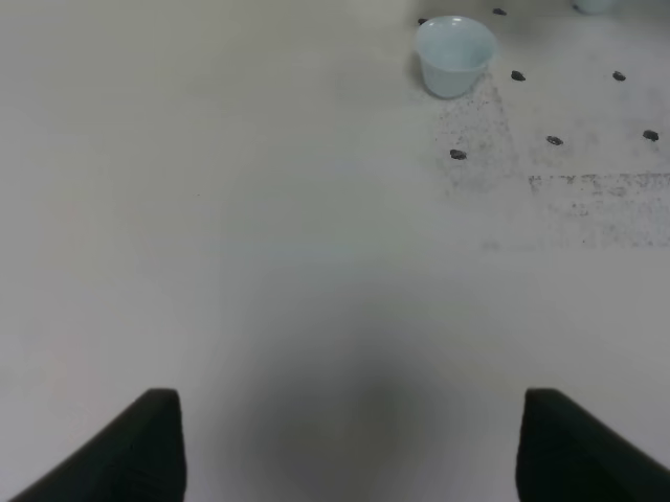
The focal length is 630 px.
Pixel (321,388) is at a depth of 34.7 cm.
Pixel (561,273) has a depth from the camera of 39.4 cm.
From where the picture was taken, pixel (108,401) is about 33.7 cm away.
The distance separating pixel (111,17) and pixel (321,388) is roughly 36.0 cm.
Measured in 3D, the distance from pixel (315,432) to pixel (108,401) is 11.1 cm.
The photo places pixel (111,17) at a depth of 51.7 cm.
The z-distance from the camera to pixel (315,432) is 33.3 cm.
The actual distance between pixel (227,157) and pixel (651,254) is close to 28.4 cm.
